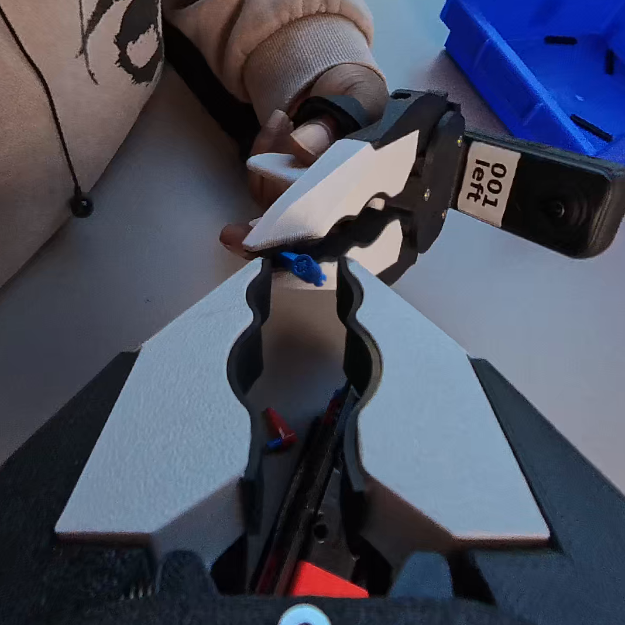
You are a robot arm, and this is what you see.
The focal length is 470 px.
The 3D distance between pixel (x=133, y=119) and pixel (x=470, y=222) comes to 254 millimeters.
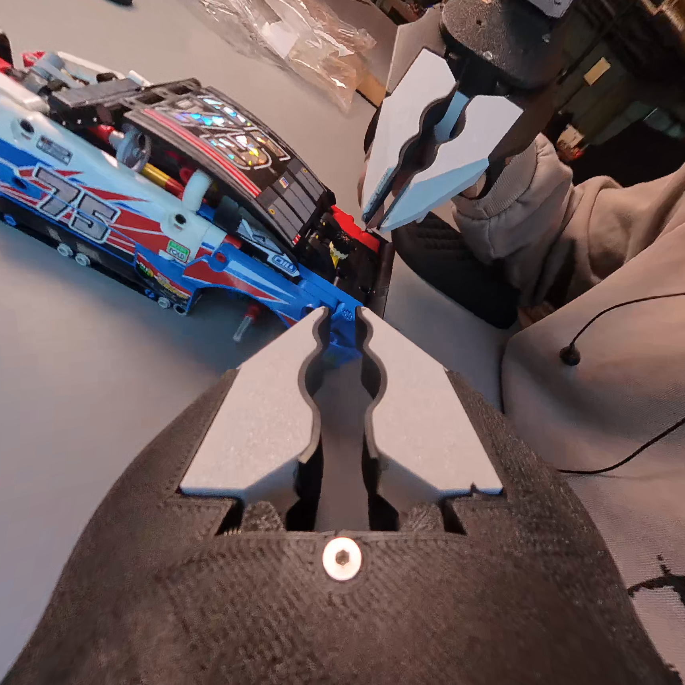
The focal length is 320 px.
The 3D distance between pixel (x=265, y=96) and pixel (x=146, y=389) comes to 382 millimeters.
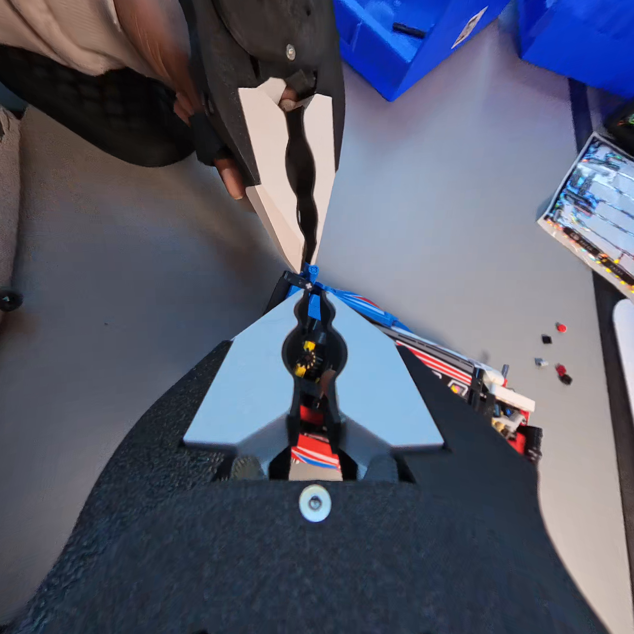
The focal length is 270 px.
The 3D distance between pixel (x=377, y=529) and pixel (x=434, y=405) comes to 37 millimeters.
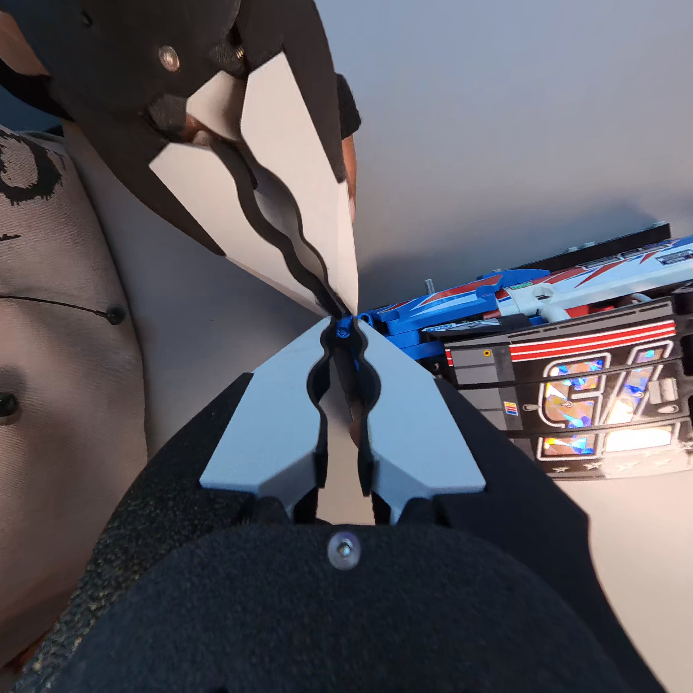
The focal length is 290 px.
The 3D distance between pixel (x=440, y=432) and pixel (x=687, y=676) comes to 323 millimeters.
